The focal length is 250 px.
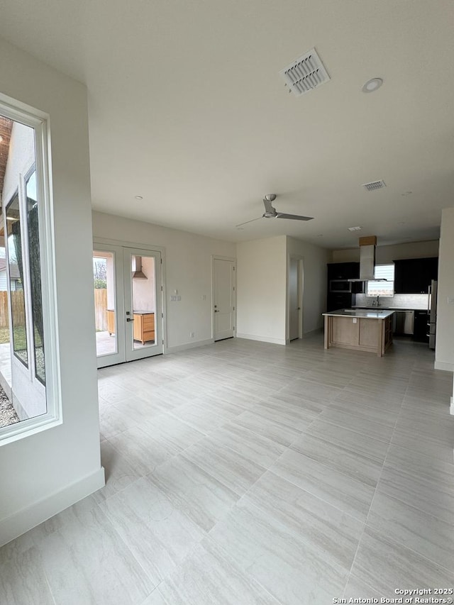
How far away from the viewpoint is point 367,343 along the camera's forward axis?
18.5ft

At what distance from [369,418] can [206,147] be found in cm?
330

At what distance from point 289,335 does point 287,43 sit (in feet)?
19.0

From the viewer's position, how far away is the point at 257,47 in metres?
1.36

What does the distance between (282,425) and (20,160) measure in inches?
125

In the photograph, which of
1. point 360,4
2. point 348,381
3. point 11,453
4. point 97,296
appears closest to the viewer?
point 360,4

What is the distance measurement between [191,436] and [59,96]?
2822 millimetres

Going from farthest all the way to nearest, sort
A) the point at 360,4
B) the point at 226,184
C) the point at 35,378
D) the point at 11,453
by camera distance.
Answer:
the point at 226,184 > the point at 35,378 > the point at 11,453 > the point at 360,4

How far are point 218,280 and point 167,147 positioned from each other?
14.5 ft

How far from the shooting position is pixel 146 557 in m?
1.31

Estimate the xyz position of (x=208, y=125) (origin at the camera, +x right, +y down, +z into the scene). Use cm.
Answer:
(-16, -147, 203)

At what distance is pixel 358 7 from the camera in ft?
3.82

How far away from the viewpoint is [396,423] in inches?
103

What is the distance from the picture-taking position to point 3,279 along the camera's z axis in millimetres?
1747

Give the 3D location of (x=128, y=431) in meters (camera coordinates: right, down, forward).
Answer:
(-1.00, 1.31, 2.49)

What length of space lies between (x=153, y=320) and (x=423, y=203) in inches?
208

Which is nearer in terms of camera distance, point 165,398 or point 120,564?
point 120,564

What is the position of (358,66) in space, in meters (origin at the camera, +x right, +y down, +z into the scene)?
(0.79, -1.41, 1.47)

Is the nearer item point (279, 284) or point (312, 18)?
point (312, 18)

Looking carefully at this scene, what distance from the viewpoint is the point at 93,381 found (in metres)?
1.71

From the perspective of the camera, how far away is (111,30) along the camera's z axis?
1287mm

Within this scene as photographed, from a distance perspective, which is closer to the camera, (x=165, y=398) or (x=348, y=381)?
(x=165, y=398)

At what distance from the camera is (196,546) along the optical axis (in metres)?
1.37
